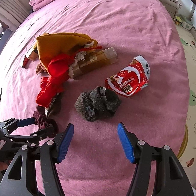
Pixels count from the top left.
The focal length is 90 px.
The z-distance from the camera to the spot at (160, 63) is 0.175m.
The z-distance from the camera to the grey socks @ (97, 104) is 0.142m.
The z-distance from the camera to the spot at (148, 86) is 0.172m.
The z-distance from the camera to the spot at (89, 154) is 0.166m.
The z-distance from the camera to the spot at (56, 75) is 0.162m.
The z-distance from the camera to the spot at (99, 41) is 0.220m.
